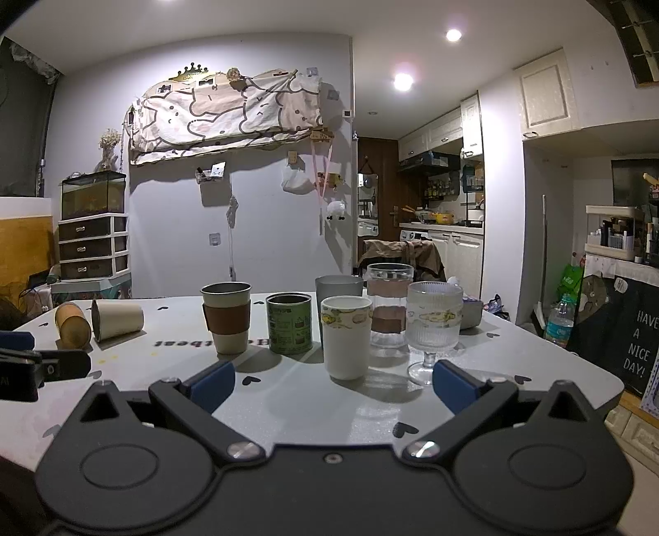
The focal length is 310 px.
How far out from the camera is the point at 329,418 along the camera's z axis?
1.000ft

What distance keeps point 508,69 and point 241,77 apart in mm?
1583

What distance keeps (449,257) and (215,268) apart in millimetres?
1878

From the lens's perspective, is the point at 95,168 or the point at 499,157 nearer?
the point at 95,168

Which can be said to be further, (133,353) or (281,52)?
(281,52)

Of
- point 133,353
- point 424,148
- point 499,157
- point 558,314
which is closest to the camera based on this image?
point 133,353

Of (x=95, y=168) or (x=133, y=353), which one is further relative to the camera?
(x=95, y=168)

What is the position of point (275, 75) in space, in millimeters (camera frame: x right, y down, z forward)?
(-297, -1022, 1211)

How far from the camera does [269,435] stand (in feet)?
0.894

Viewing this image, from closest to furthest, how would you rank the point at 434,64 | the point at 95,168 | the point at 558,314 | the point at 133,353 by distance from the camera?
the point at 133,353 < the point at 95,168 < the point at 558,314 < the point at 434,64

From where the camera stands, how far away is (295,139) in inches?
50.49

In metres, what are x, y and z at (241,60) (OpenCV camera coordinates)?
(-0.471, -1.117, 1.165)

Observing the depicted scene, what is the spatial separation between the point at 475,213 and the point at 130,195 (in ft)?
7.492

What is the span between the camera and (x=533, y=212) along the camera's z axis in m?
1.541

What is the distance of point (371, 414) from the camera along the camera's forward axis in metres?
0.312

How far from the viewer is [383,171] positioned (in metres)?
3.492

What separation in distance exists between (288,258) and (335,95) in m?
0.845

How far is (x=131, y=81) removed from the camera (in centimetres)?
105.8

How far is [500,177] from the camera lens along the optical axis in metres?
1.723

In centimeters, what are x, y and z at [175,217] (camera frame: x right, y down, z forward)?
(-76.1, -32.6, 128.3)

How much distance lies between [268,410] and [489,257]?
2.013 meters

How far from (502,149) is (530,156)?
0.757 ft

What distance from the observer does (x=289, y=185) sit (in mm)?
1353
